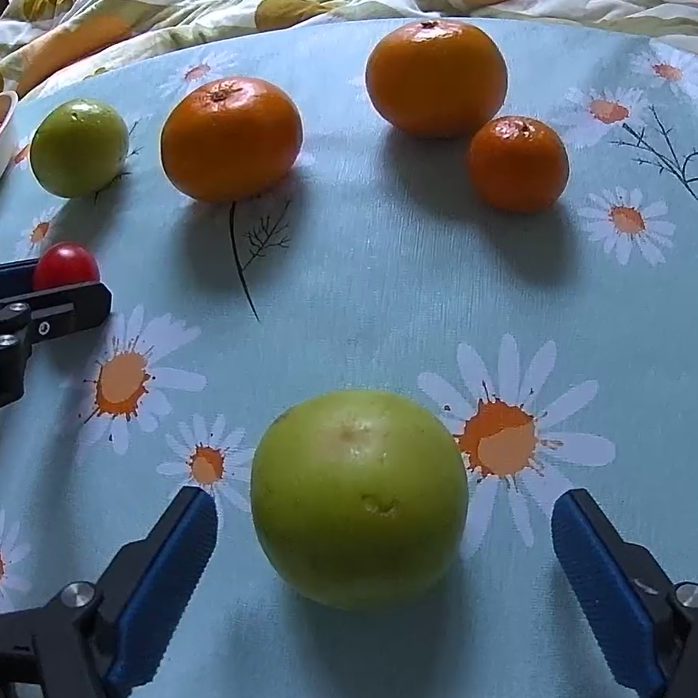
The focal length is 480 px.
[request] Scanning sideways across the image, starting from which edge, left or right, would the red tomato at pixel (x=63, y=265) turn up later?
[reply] right
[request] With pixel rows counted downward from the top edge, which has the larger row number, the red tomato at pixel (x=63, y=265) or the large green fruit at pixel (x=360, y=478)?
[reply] the large green fruit
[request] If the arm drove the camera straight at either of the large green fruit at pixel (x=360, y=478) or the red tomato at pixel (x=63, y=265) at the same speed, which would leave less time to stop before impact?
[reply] the large green fruit
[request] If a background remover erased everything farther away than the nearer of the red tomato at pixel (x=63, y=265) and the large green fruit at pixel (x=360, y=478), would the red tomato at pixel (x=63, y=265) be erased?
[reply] yes
